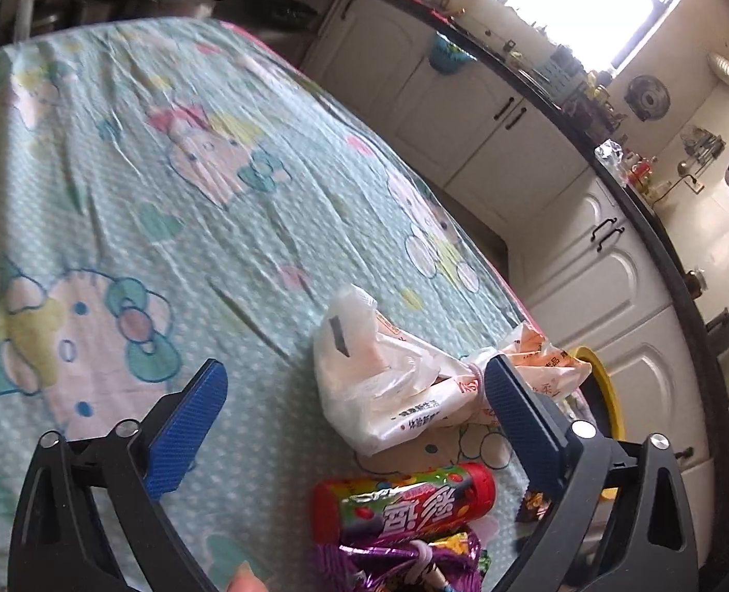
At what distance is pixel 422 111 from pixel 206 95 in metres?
1.193

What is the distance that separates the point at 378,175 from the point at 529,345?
0.589 ft

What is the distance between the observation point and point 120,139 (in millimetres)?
145

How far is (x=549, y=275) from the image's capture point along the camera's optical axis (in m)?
1.046

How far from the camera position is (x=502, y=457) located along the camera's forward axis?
18.6cm

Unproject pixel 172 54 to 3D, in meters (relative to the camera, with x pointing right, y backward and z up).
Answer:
(-0.197, -0.212, 0.247)

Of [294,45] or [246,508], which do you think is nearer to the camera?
[246,508]

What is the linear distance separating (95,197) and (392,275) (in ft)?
0.630

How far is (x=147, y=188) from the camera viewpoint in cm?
14.4

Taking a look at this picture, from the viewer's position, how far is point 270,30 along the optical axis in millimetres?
776

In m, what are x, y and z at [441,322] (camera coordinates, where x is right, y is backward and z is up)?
(0.054, -0.216, -0.019)

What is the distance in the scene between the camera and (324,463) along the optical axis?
13.1 cm

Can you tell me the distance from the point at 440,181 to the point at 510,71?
2.001 ft

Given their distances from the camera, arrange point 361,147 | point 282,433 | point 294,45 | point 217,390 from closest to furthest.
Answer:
point 217,390 → point 282,433 → point 361,147 → point 294,45

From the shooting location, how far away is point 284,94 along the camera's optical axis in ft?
0.856

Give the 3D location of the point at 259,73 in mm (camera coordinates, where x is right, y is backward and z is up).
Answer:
(-109, -261, 233)

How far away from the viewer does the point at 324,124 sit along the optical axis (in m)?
0.264

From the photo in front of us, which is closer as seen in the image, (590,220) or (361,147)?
(361,147)

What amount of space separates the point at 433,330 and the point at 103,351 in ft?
0.620

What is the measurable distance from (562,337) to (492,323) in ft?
2.518

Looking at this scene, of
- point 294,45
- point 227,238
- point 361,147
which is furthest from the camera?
point 294,45

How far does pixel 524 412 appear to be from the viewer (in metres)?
0.082

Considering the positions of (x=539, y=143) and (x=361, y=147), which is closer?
(x=361, y=147)
